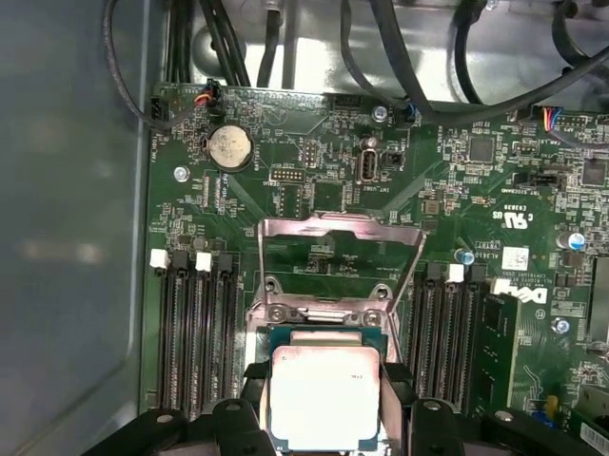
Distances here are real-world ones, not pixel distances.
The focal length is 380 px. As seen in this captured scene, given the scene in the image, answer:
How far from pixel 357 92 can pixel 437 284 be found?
0.106 m

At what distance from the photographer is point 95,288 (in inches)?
5.83

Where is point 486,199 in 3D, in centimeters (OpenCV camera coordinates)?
(9.2, -1.6, 18.8)

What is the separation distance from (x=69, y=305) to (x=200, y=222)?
0.070 meters

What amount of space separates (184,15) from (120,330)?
0.532ft

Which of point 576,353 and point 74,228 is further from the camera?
point 576,353

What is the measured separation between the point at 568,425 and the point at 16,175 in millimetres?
238

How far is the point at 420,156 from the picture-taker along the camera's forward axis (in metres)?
0.187

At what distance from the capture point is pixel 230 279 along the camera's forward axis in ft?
0.586

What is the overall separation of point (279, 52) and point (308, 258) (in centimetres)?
11.0

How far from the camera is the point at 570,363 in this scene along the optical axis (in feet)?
0.632

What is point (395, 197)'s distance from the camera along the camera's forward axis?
0.187 meters

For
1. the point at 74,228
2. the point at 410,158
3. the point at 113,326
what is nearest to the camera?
the point at 74,228

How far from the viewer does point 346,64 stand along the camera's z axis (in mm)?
196

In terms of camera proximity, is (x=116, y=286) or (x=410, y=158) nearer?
(x=116, y=286)

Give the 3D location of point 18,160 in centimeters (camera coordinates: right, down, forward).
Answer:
(-7.8, -2.0, 10.2)

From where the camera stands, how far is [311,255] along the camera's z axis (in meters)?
0.188

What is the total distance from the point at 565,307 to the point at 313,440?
14.5cm

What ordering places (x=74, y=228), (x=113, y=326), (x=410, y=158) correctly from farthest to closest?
1. (x=410, y=158)
2. (x=113, y=326)
3. (x=74, y=228)

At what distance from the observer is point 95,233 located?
14.5 centimetres

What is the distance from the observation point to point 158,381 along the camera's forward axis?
0.619ft

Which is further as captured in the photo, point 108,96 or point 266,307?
point 266,307

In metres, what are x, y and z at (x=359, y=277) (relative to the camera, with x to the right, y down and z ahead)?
(0.028, 0.023, 0.189)
